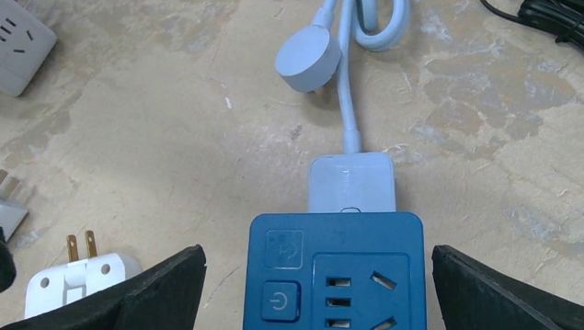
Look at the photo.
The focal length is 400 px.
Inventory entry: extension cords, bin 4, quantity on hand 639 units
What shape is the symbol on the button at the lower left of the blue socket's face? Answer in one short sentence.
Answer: It is a nearly closed ring with a short line at its top, like a power symbol.
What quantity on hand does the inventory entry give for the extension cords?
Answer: 639 units
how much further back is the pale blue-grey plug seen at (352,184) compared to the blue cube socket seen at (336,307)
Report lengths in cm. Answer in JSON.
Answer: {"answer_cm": 7.4}
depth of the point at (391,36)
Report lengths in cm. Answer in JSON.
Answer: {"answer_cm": 22.7}
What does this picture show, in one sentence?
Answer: A gripper's two dark fingers are on either side of a blue power socket with a pale blue cord, on a worn beige surface with white electrical items and a black cable near the edges.
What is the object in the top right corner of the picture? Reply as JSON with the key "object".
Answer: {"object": "black cable"}
